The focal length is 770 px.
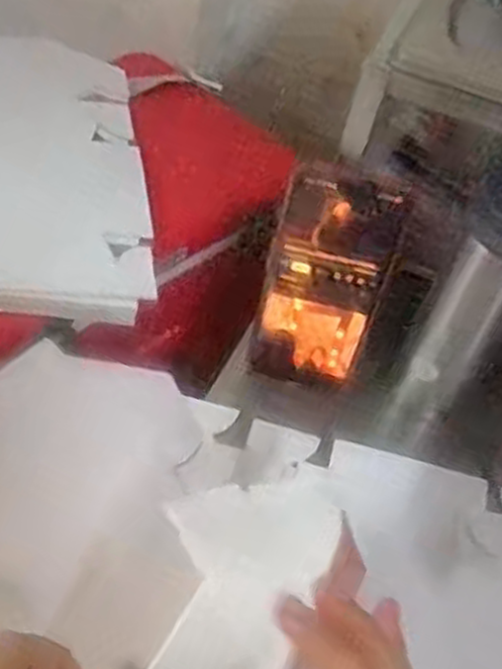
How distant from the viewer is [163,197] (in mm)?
680

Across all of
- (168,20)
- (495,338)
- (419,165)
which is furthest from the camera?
(168,20)

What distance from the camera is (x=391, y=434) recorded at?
0.615m

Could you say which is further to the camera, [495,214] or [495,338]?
[495,338]

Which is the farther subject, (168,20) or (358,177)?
(168,20)

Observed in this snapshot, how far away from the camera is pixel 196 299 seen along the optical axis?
2.319ft

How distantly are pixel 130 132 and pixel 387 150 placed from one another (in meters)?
0.292

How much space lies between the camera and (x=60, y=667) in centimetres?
29.6

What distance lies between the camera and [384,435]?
2.024 ft

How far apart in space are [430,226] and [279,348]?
0.134m

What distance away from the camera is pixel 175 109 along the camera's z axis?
774mm

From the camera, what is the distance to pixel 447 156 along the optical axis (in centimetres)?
48.9

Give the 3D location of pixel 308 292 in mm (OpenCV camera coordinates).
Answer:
(37, -26, 550)

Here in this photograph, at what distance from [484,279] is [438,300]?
1.42 inches

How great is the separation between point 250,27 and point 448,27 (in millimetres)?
416

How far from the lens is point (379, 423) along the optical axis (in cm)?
61.6

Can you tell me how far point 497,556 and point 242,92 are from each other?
0.560 metres

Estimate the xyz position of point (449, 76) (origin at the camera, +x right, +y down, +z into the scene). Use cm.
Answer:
(10.2, -13.4, 45.9)

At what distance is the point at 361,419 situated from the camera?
2.030 feet

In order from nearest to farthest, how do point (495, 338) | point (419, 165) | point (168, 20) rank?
point (419, 165) → point (495, 338) → point (168, 20)

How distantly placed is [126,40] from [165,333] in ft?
1.052

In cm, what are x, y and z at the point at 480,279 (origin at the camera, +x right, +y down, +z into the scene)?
(13.7, -3.0, 50.8)
